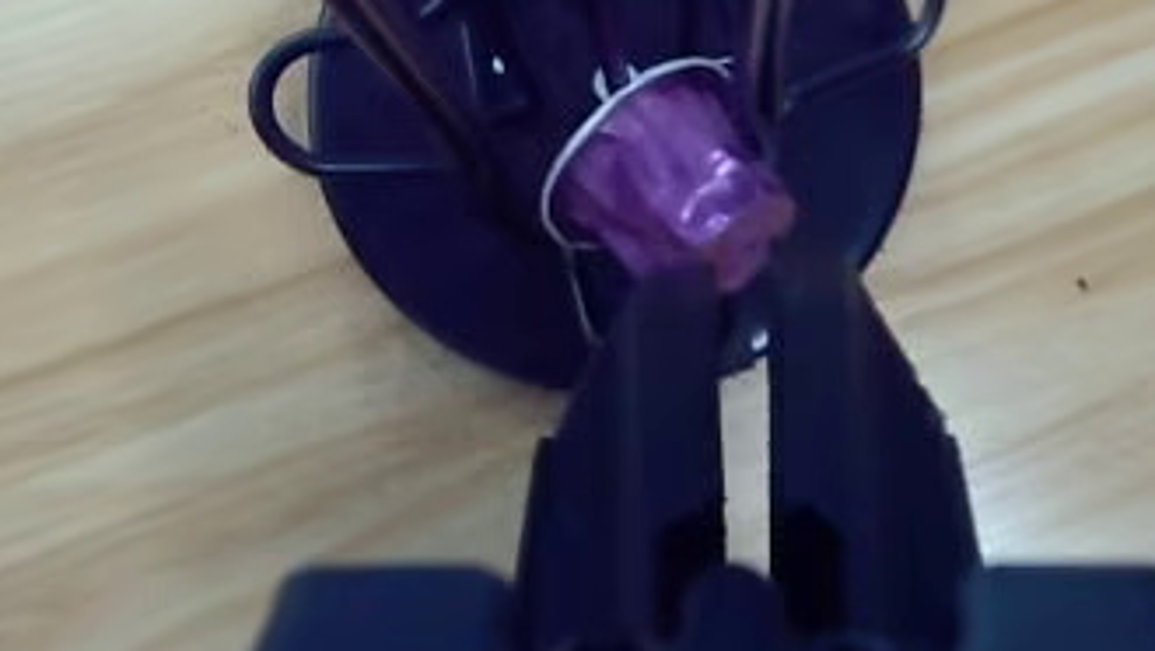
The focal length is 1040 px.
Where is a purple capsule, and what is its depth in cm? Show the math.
Position in the image: (670, 201)
Edges: (573, 234), (754, 150)
Size in the image = √((754 - 573)² + (234 - 150)²) = 200 px
True size ≈ 3.0 cm
Depth = focal length · true size / size in the image = 1040 · 3.0 / 200 = 15.6 cm
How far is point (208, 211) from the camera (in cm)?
19.2
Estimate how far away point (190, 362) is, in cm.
18.9
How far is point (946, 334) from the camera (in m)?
0.192
